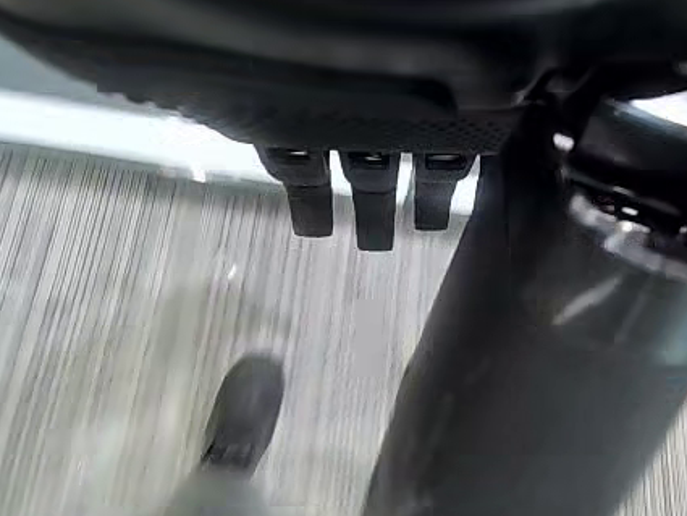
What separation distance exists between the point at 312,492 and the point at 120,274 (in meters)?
0.318

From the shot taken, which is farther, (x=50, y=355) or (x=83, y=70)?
(x=50, y=355)

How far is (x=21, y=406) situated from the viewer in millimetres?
563

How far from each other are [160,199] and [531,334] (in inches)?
23.71

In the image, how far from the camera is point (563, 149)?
0.061 metres

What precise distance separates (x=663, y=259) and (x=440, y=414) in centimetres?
4.5

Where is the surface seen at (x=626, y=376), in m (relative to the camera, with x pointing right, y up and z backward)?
(0.039, -0.016, -0.063)

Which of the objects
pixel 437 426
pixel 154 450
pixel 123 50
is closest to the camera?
pixel 123 50

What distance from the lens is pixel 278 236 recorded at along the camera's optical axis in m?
0.619

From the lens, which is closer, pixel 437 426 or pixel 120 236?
pixel 437 426

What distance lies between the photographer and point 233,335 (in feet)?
1.928

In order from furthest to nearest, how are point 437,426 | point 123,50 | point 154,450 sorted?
point 154,450, point 437,426, point 123,50

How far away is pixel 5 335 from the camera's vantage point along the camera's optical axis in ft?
1.890

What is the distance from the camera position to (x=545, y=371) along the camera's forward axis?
0.226 feet

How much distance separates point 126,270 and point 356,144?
572 millimetres

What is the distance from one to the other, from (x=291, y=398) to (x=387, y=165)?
499 mm

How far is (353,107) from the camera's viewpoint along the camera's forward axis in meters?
0.066

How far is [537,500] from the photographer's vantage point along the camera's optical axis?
80mm

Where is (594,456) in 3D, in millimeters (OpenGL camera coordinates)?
(39, -31, -73)

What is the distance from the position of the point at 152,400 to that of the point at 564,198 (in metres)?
0.574

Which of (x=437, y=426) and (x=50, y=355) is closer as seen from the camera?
(x=437, y=426)

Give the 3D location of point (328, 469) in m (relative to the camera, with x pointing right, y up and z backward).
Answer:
(-0.013, -0.229, -0.552)

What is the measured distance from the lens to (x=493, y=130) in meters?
0.067
